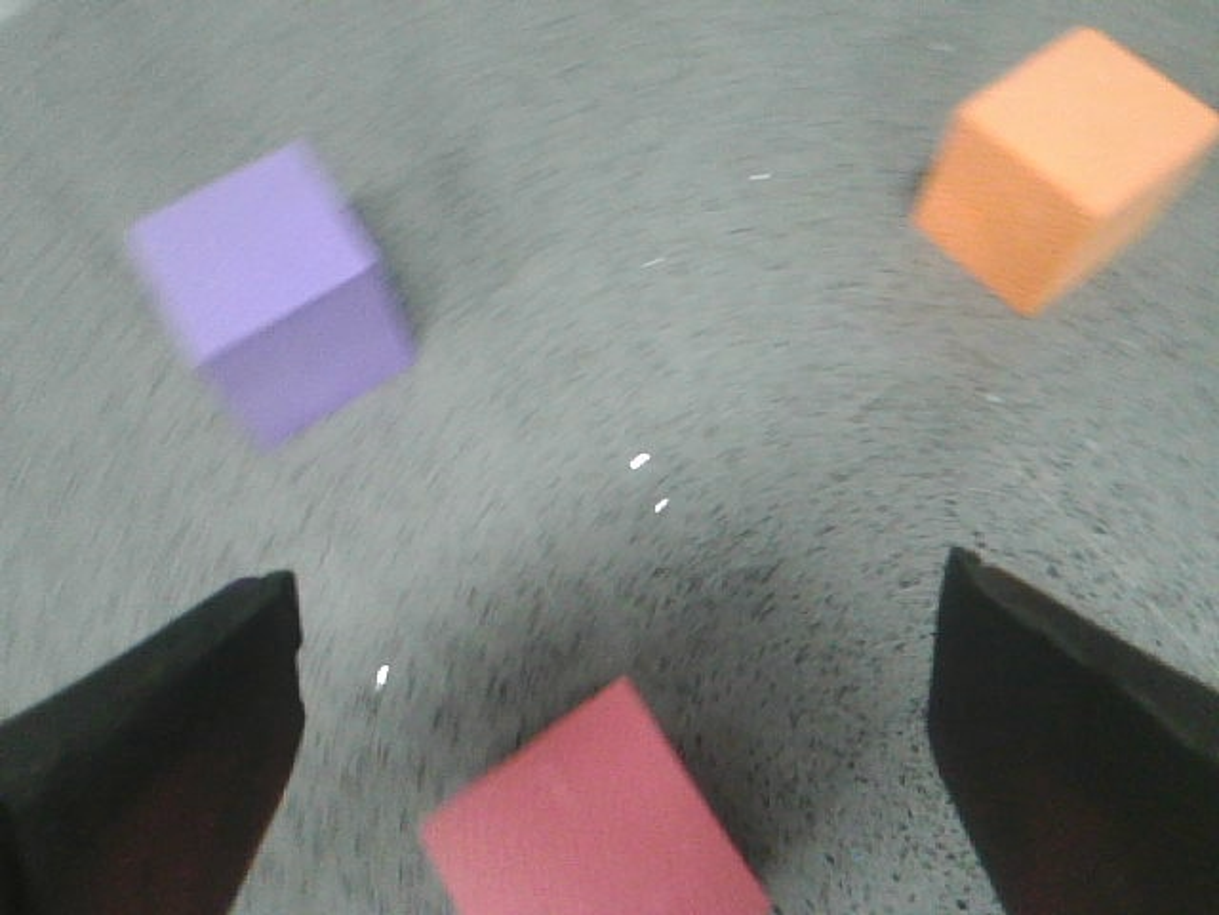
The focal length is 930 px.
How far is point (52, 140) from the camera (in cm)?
41.5
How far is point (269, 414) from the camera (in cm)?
31.9
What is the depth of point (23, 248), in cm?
38.7
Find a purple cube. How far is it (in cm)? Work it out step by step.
Position in the image: (277, 300)
Edge pixels: (210, 183), (342, 404)
Apparent size = √((342 − 210)² + (404 − 183)²) = 257 px
Actual size ≈ 8.5 cm
Depth = focal length × actual size / apparent size = 930 × 8.5 / 257 = 30.8 cm
